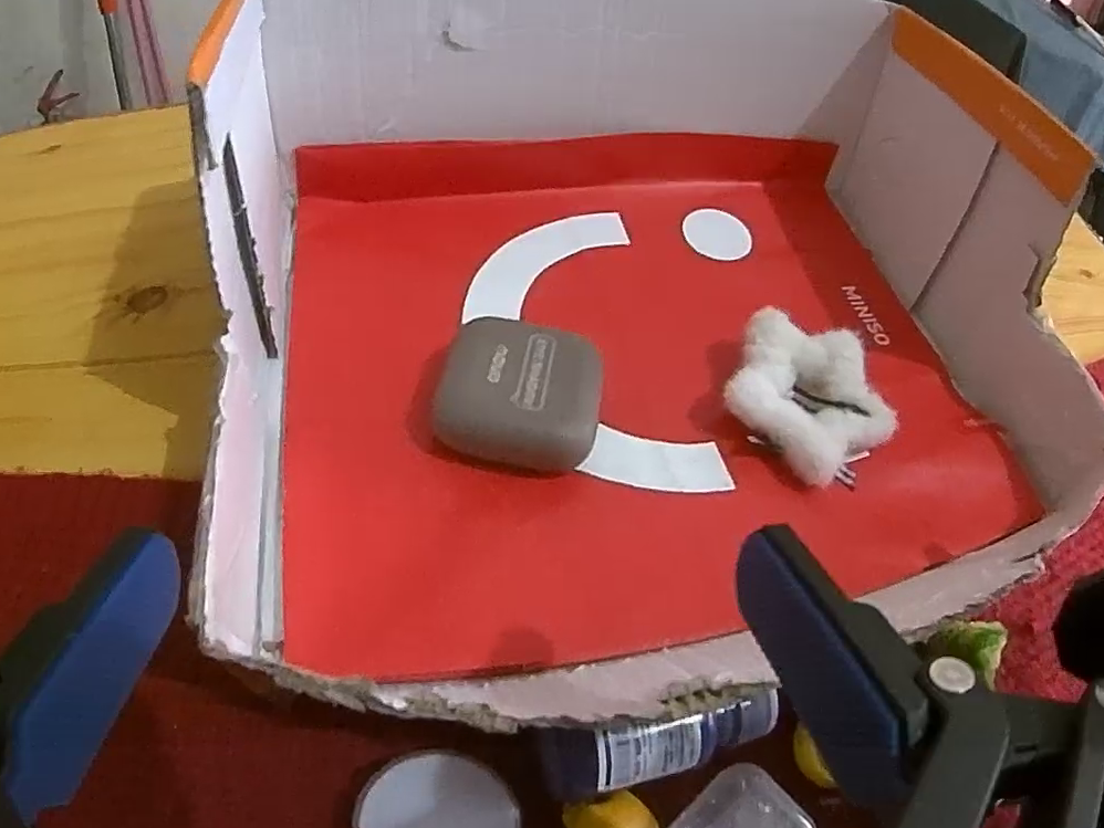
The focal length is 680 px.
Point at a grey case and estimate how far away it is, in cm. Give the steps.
Pixel: (519, 397)
Opposite edges: (442, 377), (599, 411)
Span in pixels = sqrt((599 - 442)**2 + (411 - 377)**2) = 161 px
Physical span ~ 4.7 cm
Depth = focal length * physical span / span in pixels = 680 * 4.7 / 161 = 19.9 cm
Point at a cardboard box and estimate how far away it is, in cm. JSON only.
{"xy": [955, 177], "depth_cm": 22.0}
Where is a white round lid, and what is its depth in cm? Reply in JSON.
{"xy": [439, 826], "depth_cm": 12.4}
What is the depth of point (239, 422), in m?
0.168
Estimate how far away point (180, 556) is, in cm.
17.6
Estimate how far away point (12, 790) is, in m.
0.049
